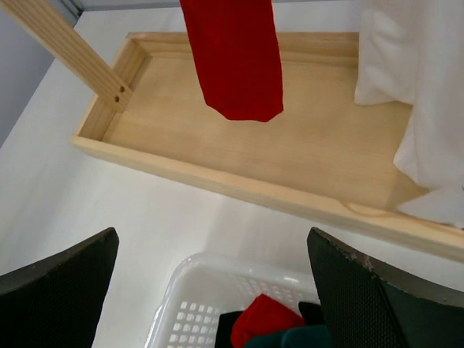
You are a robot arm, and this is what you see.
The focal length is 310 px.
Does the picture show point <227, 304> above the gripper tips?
no

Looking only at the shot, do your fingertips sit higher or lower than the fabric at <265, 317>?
higher

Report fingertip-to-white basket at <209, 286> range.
168 millimetres

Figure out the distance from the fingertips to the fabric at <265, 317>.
189 millimetres

